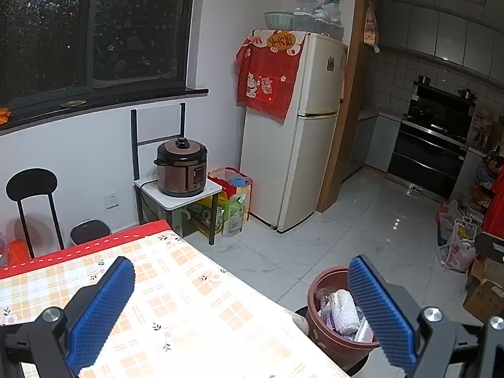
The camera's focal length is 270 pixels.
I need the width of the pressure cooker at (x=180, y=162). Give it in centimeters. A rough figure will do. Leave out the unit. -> 26
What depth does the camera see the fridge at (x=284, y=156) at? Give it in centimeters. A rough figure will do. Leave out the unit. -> 171
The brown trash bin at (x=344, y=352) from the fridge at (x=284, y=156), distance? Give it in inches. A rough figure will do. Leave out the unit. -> 53
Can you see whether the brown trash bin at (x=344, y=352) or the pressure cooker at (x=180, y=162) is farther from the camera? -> pressure cooker
